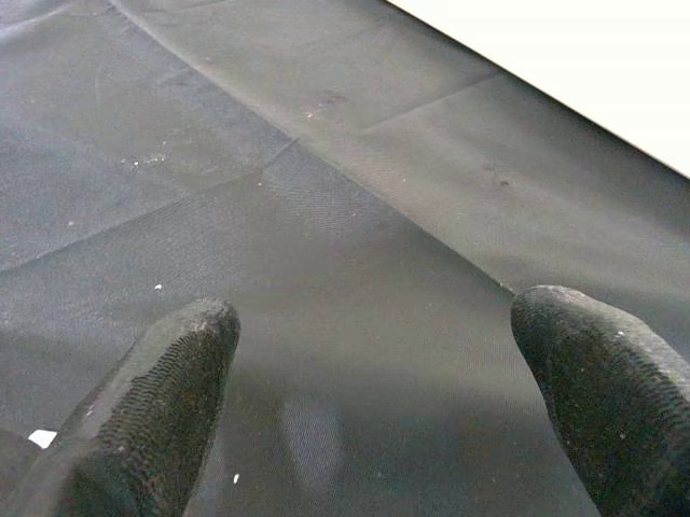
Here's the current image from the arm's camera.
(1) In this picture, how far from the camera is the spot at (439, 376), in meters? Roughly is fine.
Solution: 0.13 m
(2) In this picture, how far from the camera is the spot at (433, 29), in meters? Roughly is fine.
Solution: 0.31 m
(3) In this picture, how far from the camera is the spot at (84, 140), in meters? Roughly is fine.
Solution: 0.21 m
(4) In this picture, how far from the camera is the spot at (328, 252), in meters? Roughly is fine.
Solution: 0.16 m
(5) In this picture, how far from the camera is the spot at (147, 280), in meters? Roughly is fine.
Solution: 0.15 m
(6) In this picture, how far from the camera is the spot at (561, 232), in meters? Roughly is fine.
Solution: 0.17 m
